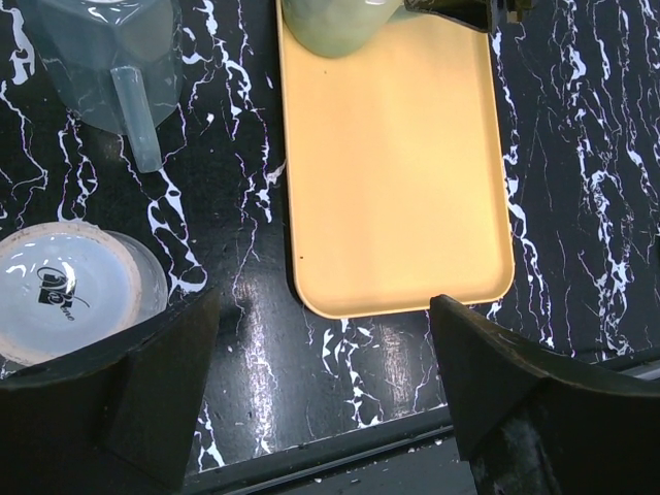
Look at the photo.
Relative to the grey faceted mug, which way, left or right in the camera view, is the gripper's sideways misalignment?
Right
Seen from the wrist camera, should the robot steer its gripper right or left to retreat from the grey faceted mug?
Right
